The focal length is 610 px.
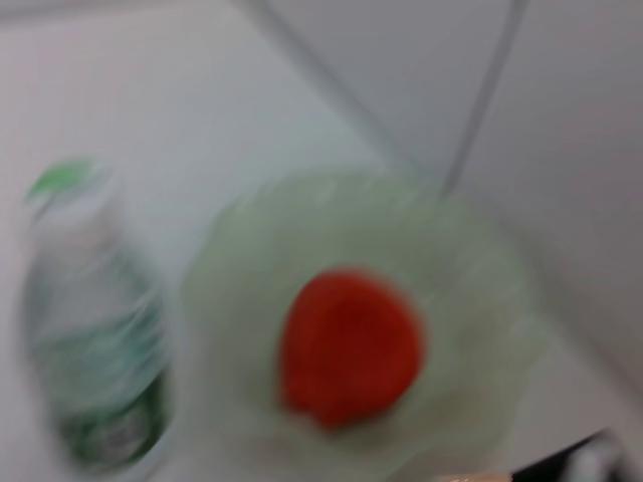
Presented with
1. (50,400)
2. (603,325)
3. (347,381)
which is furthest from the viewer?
(603,325)

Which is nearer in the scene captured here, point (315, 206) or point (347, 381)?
point (347, 381)

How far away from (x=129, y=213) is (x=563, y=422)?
0.338m

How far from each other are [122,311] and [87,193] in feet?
0.172

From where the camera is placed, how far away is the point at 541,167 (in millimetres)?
398

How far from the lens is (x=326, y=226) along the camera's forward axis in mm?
424

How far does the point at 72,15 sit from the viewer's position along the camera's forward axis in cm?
65.4

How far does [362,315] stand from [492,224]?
155mm

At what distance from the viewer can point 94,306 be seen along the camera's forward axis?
0.240m

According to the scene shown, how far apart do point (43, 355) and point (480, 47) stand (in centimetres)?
32.6

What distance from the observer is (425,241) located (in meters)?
0.428

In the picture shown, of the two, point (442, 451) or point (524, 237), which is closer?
point (442, 451)

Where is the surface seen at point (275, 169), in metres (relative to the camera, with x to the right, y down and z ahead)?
(-0.045, -0.063, 0.522)

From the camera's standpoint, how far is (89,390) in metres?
0.257

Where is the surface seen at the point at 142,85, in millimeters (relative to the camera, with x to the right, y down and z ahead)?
(-177, -149, 583)

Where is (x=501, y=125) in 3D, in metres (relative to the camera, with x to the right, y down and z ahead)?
(0.118, -0.080, 0.417)

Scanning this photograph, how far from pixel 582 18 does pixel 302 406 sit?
26.3 centimetres

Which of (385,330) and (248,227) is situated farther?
(248,227)

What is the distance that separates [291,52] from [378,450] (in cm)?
43.7

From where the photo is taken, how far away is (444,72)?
45.1 centimetres

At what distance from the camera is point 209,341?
39.3 cm

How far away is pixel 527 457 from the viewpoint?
0.365 m

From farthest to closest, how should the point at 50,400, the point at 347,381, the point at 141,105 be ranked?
the point at 141,105 > the point at 347,381 > the point at 50,400
